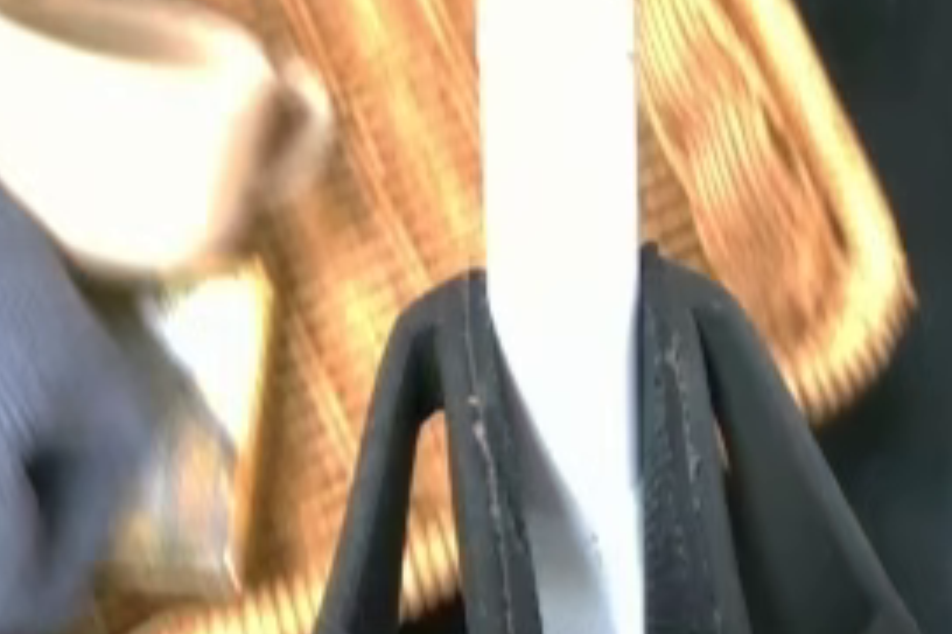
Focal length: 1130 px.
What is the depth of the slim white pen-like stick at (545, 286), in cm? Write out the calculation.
Physical size ≈ 1.5 cm
Endpoints: (487, 288), (638, 285)
Size in pixels = √((638 - 487)² + (288 - 285)²) = 151 px
Depth = focal length × physical size / size in pixels = 1130 × 1.5 / 151 = 11.2 cm
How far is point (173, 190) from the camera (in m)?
0.206
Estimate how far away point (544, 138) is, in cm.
10.9
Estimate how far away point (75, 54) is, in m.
0.203
